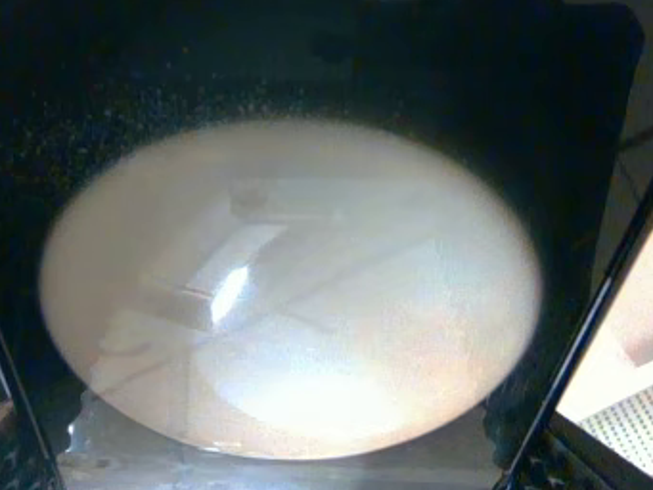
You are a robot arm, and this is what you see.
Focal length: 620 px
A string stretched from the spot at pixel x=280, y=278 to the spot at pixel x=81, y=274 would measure 2.1 cm.
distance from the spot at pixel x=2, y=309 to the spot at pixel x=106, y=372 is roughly 1.4 cm
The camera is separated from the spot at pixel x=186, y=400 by 7.6 cm.
